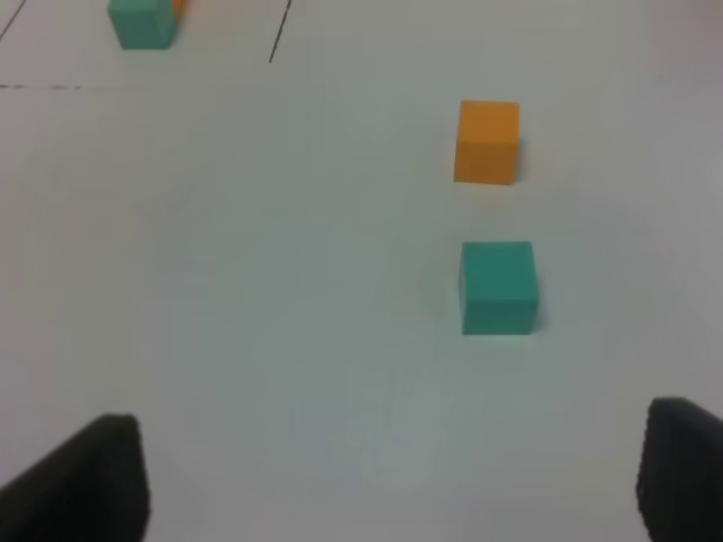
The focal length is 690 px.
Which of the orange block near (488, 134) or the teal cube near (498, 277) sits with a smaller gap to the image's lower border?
The teal cube
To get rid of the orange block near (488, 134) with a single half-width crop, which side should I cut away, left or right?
Right
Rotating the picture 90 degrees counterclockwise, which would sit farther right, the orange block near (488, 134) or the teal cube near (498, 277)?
The teal cube
